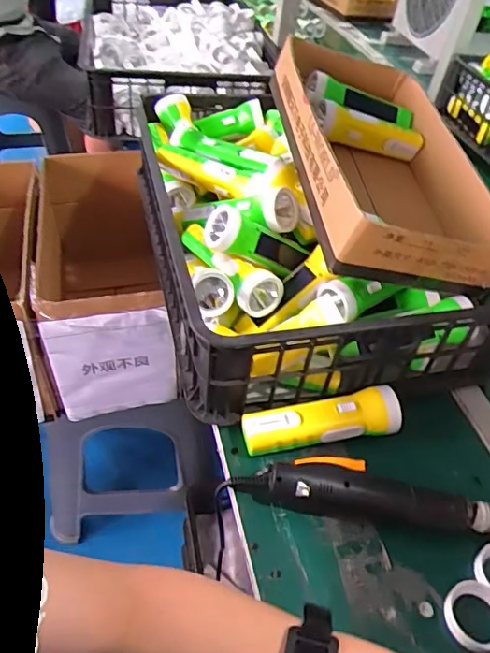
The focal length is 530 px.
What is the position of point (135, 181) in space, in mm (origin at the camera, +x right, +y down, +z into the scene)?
(-207, -272, 989)

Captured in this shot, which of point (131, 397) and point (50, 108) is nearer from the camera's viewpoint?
point (131, 397)

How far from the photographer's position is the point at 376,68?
2.720 feet

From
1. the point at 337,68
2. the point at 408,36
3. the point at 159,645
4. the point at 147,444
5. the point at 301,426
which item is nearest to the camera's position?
the point at 159,645

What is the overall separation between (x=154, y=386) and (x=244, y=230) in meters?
0.347

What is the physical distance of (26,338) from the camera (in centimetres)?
72.6

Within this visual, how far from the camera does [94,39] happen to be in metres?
1.172

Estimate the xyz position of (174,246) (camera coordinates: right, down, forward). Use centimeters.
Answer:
(-8.6, -9.7, 63.8)

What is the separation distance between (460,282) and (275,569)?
0.369m

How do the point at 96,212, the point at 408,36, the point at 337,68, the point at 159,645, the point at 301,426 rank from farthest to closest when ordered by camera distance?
the point at 408,36, the point at 96,212, the point at 337,68, the point at 301,426, the point at 159,645

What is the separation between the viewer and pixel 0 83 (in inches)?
64.51

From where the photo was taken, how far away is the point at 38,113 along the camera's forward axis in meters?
1.760

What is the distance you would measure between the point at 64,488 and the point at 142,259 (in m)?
0.494

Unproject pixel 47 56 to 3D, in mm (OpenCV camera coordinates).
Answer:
(-616, -840, 1637)

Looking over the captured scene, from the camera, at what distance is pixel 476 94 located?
47.21 inches

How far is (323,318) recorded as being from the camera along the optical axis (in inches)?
22.40

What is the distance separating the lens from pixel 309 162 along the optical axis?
0.628 meters

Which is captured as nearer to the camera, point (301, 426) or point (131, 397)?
point (301, 426)

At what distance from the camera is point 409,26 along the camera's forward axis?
1.602 m

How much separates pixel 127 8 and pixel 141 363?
3.286ft

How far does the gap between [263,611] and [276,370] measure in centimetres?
24.0

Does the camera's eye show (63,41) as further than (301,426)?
Yes

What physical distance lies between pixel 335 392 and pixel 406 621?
23.8 centimetres
